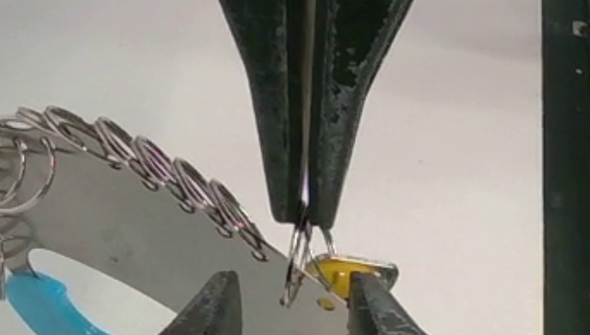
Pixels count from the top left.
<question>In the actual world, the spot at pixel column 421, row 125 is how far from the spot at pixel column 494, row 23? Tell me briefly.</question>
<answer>roughly 10.4 centimetres</answer>
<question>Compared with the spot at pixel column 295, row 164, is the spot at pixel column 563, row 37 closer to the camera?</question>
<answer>nope</answer>
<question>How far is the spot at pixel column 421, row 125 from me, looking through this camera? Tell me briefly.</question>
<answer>I'd say 38.2 centimetres.</answer>
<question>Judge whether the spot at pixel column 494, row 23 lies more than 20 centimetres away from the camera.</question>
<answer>yep</answer>
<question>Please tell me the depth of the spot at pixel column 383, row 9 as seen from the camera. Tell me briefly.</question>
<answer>The spot at pixel column 383, row 9 sits about 11.4 centimetres away.</answer>
